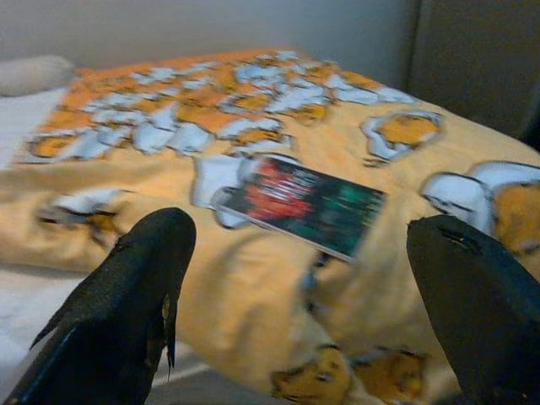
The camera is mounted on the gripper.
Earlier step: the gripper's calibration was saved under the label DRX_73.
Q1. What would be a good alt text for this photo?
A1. A dark, flat item with a red and green design lies on rumpled orange bedding with a cartoon print, between two black gripper fingers.

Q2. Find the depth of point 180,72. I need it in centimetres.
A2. 122.0 cm

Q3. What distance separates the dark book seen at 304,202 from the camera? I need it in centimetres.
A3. 48.0 cm

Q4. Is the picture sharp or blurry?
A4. Somewhat blurry

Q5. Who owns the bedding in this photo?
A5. The photo doesn't show who owns the bedding, so I can't tell.

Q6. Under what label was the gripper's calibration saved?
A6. The gripper's calibration was saved under the label DRX_73.

